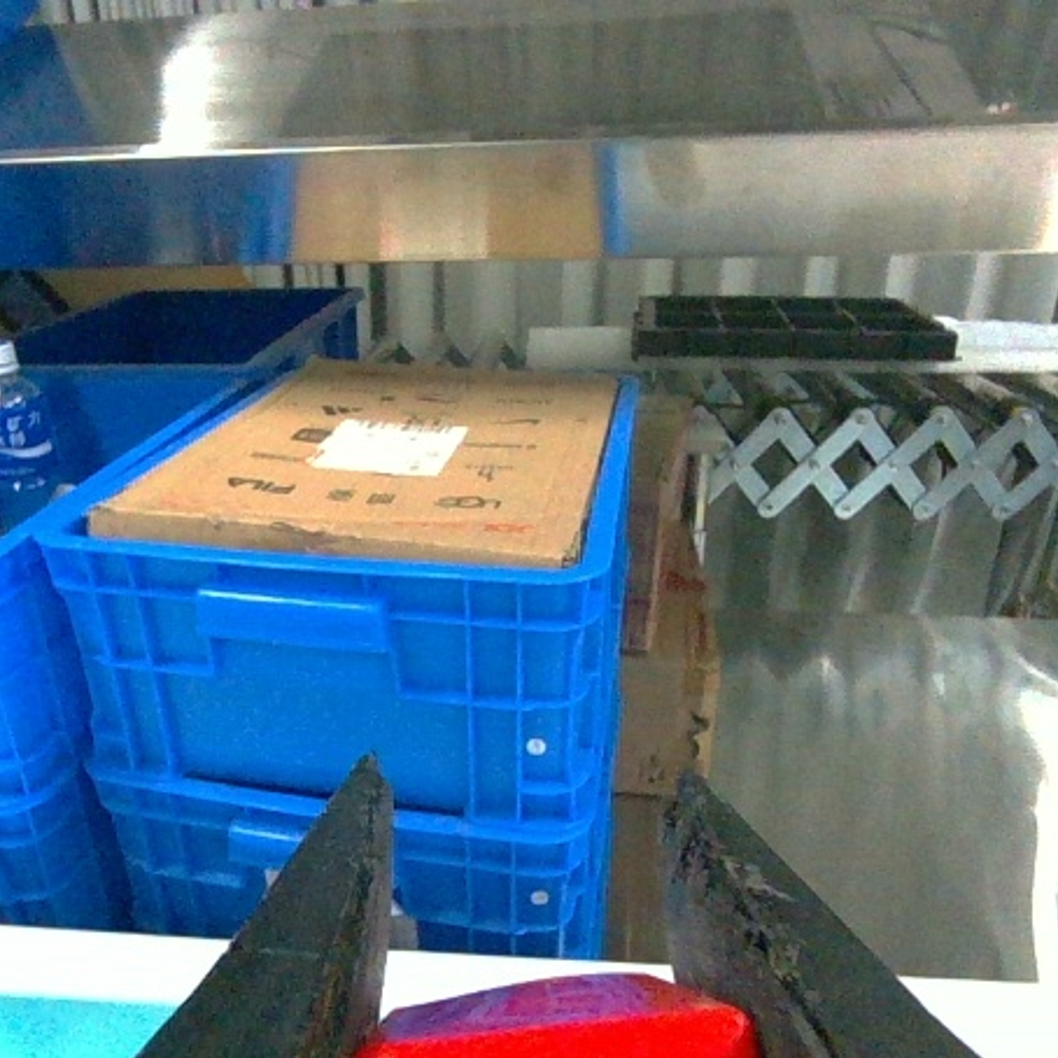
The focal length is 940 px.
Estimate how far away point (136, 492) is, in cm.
56.3
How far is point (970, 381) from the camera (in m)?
1.377
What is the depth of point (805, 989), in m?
0.068
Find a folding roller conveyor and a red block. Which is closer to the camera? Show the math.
Folding roller conveyor: at (940, 425), depth ≈ 127.9 cm
Red block: at (553, 1049), depth ≈ 7.2 cm
Comparison: 7.2 < 127.9
Closer: red block
